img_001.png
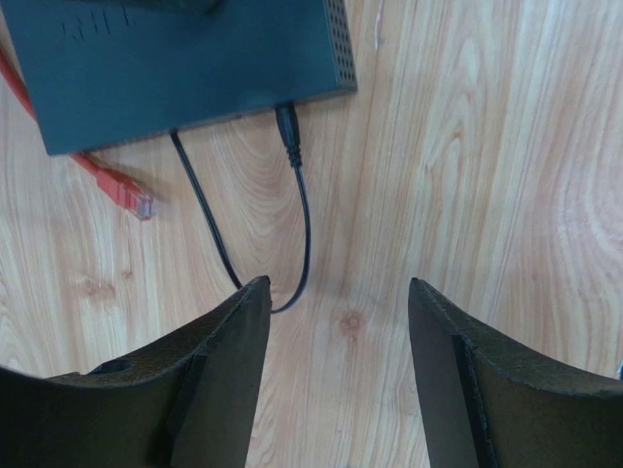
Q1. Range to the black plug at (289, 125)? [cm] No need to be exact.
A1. 17 centimeters

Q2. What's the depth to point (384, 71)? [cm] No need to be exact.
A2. 17 centimeters

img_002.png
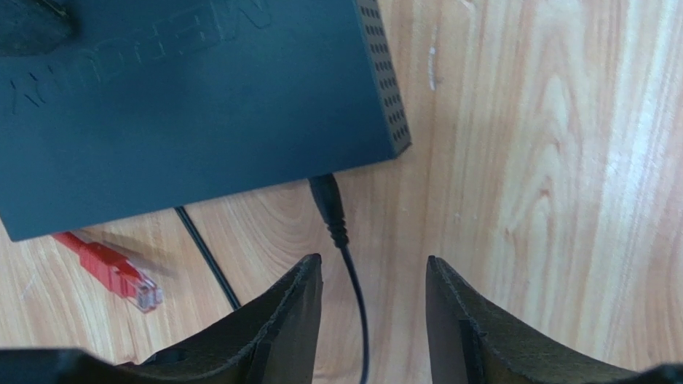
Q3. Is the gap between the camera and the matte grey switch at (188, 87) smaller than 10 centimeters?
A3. no

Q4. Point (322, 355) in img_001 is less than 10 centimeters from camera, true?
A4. no

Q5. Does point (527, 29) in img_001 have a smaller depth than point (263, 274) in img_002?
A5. yes

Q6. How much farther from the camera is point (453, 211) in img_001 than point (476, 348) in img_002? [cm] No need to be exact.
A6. 9 centimeters

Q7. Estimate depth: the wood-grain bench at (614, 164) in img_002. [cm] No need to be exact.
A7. 13 centimeters

